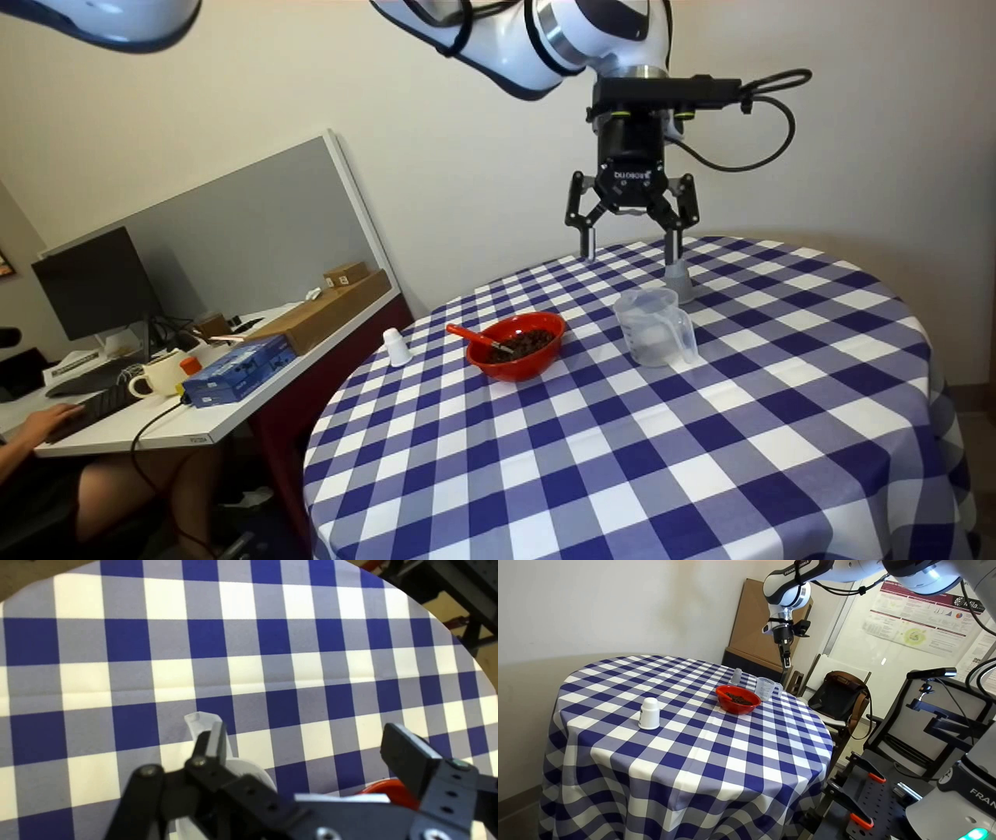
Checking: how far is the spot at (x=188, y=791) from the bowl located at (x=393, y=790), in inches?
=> 11.6 inches
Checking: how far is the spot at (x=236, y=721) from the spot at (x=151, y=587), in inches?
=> 6.7 inches
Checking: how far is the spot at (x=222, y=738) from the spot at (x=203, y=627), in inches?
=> 8.1 inches
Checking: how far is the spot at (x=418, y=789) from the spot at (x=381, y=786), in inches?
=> 7.8 inches
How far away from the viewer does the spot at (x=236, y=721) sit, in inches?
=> 12.5 inches
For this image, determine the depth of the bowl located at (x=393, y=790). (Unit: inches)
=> 12.9 inches
